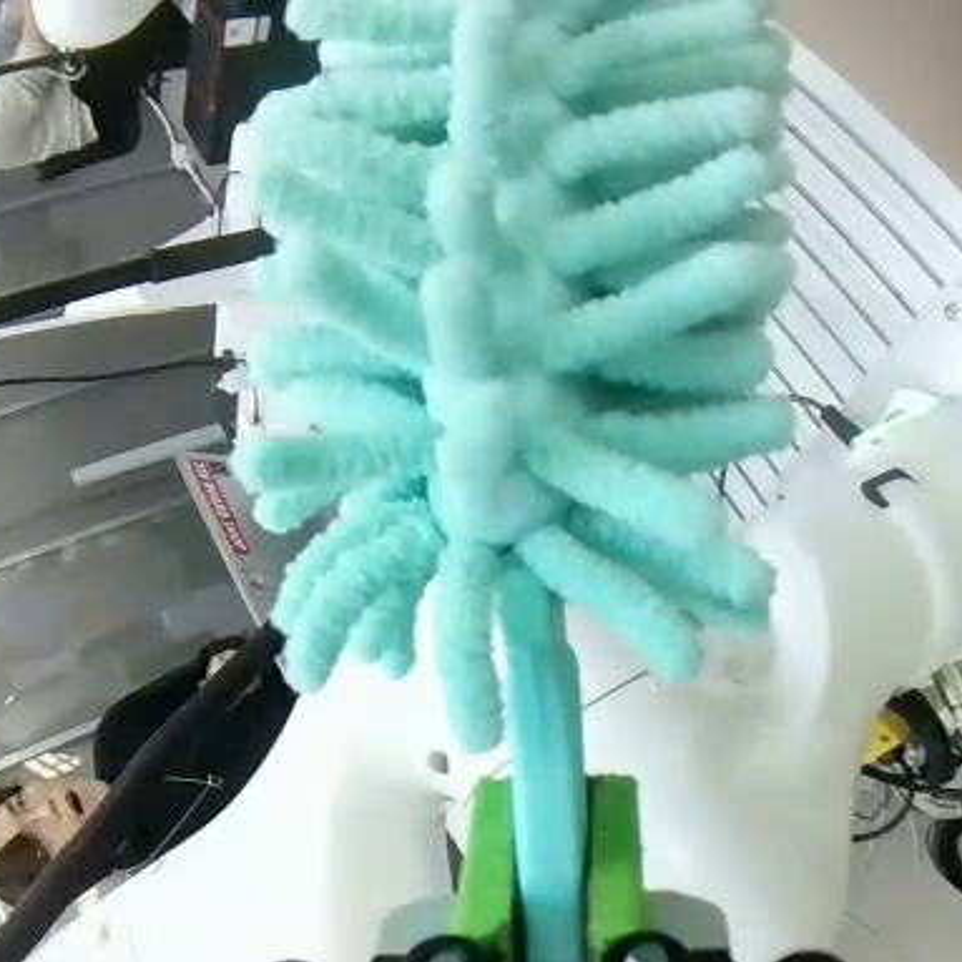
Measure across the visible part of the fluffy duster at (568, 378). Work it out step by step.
Physical span ≈ 6.7 cm
Opposite edges: (252, 378), (767, 378)
Span in pixels = 767 - 252 = 515 px
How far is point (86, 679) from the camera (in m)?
2.690
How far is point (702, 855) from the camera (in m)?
0.296
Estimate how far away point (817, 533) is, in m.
0.373
